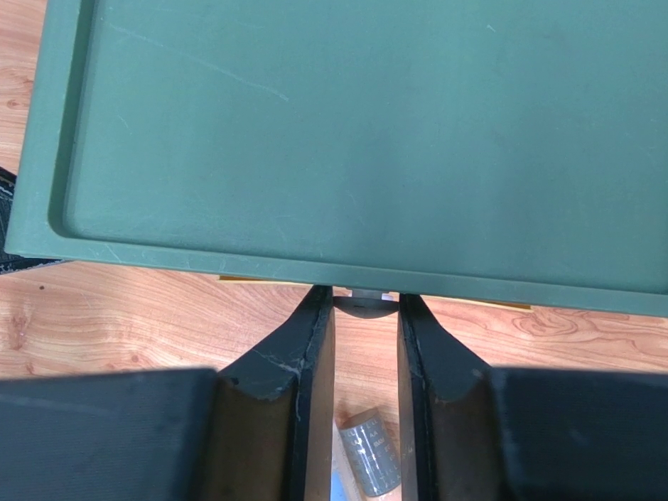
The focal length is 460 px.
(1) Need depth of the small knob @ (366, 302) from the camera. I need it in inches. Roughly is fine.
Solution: Depth: 5 in.
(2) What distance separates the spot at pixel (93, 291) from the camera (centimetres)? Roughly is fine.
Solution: Around 35 cm.
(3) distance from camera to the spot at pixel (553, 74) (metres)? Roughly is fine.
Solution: Roughly 0.11 m.
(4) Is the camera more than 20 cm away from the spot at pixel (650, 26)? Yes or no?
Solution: no
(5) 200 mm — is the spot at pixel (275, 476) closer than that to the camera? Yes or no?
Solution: yes
